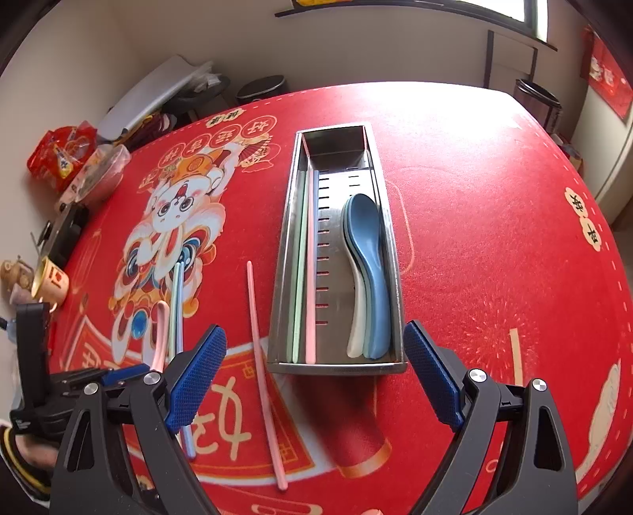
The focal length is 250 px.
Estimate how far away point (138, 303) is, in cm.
26.7
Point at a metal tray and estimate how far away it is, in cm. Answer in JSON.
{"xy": [341, 152], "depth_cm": 31.0}
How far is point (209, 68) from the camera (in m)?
0.776
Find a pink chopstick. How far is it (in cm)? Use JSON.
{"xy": [271, 435], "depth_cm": 16.4}
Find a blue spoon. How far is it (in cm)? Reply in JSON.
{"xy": [361, 213], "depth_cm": 22.0}
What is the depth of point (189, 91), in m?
0.771
